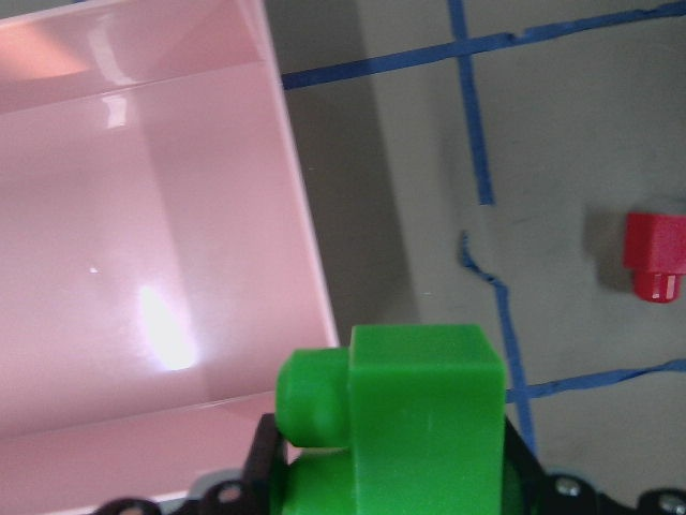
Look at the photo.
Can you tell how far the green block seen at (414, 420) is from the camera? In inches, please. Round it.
5
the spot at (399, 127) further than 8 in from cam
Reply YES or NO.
YES
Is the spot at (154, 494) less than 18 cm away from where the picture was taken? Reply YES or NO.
NO
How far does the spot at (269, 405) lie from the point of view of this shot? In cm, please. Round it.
33
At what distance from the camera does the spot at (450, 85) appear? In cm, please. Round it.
31
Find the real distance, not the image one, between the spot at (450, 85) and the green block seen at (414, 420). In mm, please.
249
